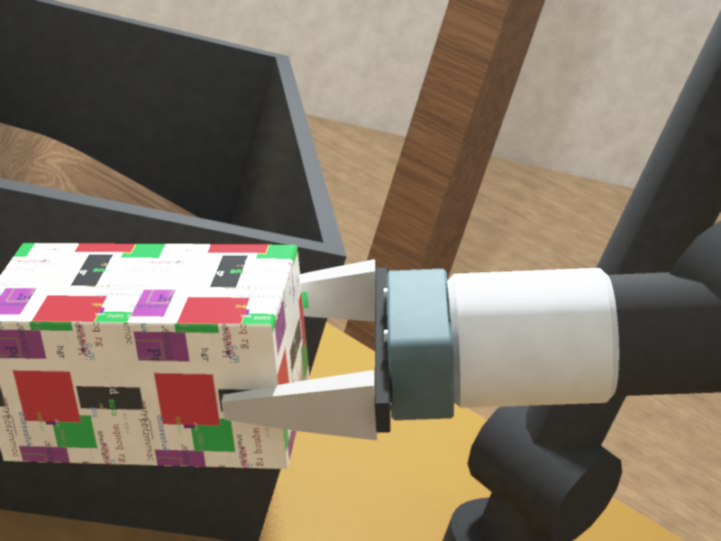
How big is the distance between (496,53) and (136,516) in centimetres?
174.4

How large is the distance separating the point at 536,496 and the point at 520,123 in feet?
11.75

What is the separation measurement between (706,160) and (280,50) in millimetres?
3414

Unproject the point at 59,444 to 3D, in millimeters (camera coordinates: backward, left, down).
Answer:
(-542, 132, 76)

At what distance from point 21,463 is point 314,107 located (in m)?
3.45

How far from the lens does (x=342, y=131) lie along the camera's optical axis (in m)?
4.11

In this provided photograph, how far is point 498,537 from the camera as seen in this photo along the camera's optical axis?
2.731 feet

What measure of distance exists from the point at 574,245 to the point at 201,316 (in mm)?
3331

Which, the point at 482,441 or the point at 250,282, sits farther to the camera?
the point at 482,441

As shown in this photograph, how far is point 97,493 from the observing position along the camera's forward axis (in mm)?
788

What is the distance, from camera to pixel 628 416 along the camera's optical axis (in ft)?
9.33

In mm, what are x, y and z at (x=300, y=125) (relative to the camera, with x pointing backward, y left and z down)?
(-927, 45, -109)

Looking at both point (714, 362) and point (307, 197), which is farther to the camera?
point (307, 197)

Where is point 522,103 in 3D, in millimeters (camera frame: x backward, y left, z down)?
(-4252, -559, -578)

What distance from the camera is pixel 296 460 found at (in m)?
0.93

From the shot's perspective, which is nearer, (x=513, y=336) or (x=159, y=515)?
(x=513, y=336)

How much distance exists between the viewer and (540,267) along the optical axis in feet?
11.54

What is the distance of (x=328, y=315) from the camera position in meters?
0.59

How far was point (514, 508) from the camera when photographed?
2.693 feet

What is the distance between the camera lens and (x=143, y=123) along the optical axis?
108.4 centimetres

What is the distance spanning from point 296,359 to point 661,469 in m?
2.25
